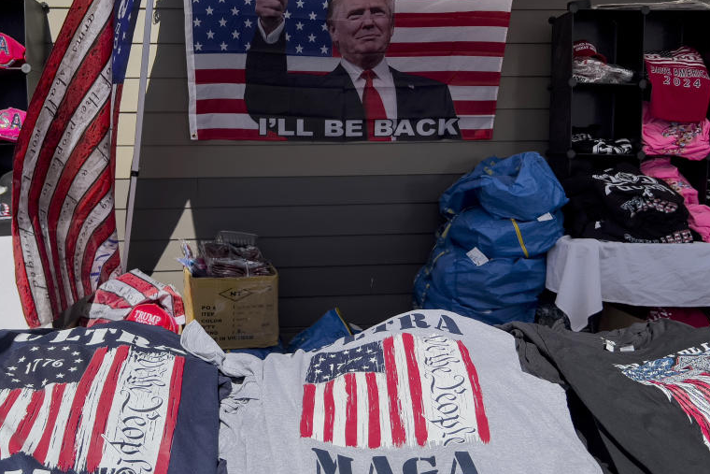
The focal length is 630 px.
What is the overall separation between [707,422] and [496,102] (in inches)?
115

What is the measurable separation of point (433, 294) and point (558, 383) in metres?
2.22

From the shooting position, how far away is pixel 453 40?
3743 mm

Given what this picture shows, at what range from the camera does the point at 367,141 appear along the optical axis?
3.87m

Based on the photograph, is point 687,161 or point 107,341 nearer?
point 107,341

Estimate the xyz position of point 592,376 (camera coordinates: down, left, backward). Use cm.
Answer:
(30, -52, -140)

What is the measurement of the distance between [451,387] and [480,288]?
2.18m

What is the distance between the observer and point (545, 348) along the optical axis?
152 cm

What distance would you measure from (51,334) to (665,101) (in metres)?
3.50

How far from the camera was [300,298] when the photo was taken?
3929 mm

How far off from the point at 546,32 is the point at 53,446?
12.3 ft

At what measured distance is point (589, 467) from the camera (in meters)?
1.24

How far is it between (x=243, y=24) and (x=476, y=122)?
4.97ft

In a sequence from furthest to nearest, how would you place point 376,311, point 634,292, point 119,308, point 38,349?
1. point 376,311
2. point 634,292
3. point 119,308
4. point 38,349

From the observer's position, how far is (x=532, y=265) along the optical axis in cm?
349

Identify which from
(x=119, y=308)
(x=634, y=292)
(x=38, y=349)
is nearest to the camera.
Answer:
(x=38, y=349)

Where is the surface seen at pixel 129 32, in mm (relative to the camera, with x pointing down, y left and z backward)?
(-903, 996, -2757)

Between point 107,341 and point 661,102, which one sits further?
point 661,102

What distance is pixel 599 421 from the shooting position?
1.30 metres

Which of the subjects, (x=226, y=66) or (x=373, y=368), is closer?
(x=373, y=368)

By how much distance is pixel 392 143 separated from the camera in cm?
391

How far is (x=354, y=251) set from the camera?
13.0 feet

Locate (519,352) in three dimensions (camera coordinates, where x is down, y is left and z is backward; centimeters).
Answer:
(28, -40, -155)
